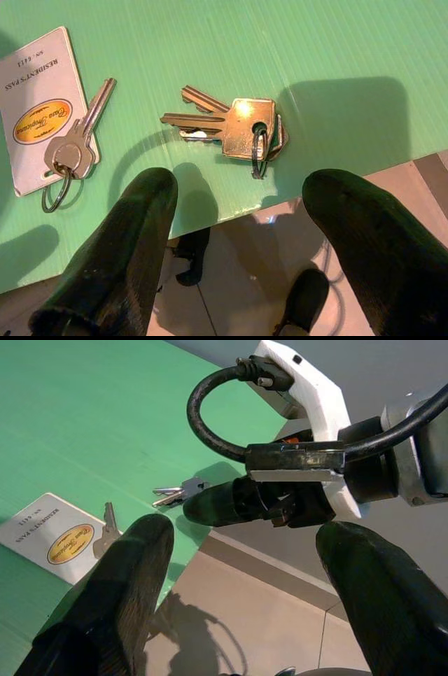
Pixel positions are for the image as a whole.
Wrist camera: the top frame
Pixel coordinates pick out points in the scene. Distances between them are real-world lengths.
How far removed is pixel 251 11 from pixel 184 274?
1.941 feet

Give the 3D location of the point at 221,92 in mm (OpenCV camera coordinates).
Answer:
(-2, -34, 131)

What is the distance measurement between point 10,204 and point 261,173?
0.14m

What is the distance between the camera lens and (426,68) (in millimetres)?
111

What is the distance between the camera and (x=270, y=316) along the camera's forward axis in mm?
589

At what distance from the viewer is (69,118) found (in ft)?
0.48

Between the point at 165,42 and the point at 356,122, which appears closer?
the point at 356,122

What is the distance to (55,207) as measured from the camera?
0.13 metres

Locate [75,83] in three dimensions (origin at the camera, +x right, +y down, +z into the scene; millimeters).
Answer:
(-80, -44, 150)

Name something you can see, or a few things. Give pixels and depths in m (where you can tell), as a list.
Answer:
- white pass card (38, 97): 0.153 m
- single silver key (71, 151): 0.140 m
- ring (255, 151)

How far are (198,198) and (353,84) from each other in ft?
0.27

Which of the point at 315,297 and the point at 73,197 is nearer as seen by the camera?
the point at 73,197

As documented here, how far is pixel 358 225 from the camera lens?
71mm

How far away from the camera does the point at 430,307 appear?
0.06 m

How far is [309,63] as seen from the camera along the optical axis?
12.3cm

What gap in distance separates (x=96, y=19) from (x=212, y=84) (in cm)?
8.2

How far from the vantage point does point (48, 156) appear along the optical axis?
0.468 ft

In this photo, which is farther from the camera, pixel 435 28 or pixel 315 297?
pixel 315 297
